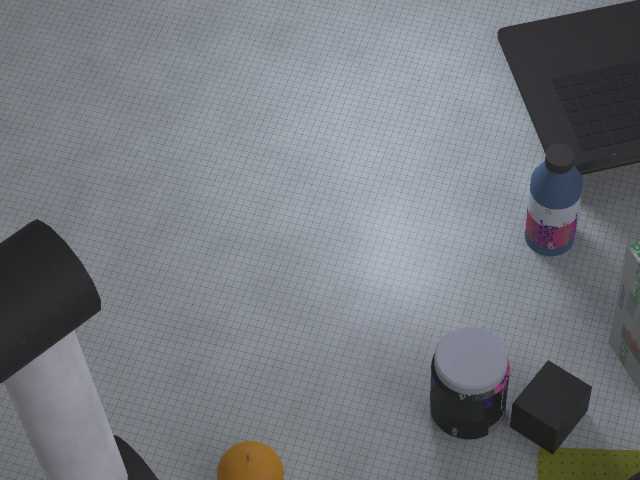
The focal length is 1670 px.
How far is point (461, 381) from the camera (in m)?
1.609
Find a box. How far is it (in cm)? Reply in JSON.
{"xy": [550, 407], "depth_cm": 164.7}
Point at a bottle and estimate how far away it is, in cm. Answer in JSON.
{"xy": [553, 202], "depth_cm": 173.8}
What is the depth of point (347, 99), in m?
1.956
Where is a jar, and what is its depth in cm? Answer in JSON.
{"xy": [469, 383], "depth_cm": 160.7}
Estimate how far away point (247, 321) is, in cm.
177.9
